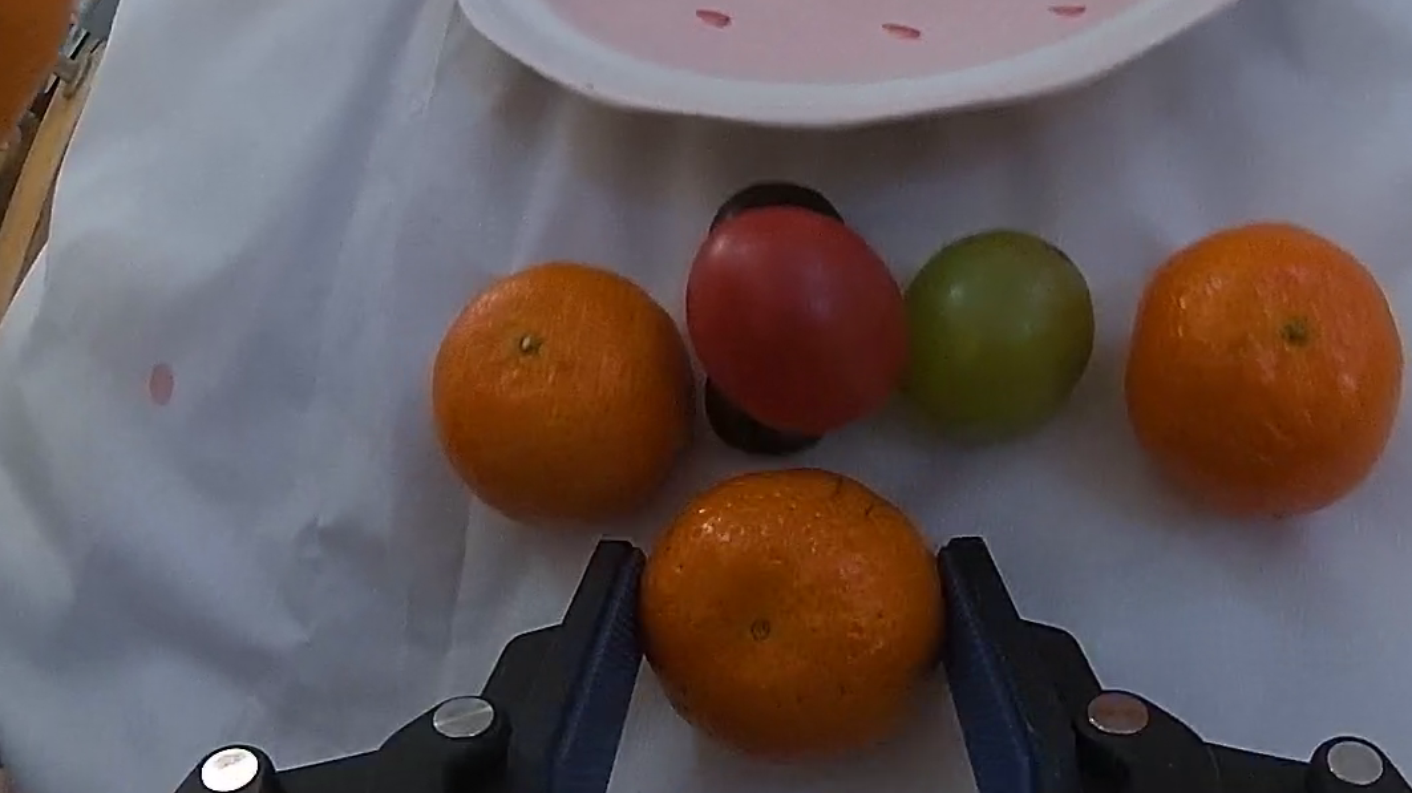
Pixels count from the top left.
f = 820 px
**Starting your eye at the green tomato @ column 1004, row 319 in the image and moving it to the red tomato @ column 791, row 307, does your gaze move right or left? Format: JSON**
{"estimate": "left"}

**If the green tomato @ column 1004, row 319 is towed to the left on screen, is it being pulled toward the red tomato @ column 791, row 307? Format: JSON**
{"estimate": "yes"}

